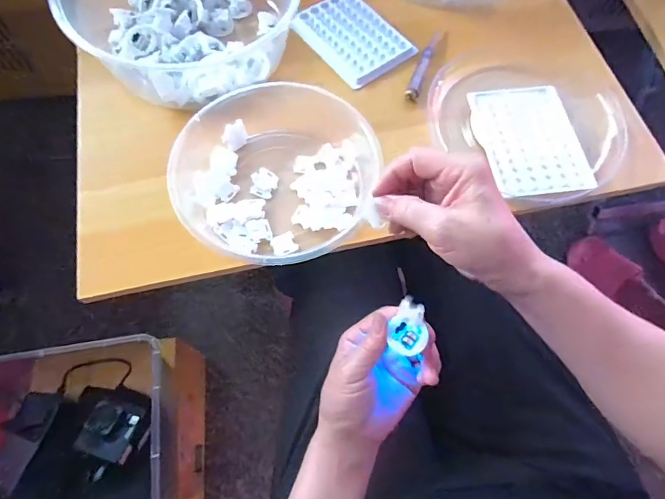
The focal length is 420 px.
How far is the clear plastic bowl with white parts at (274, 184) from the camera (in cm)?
40.5
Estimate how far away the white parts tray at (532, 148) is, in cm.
43.5
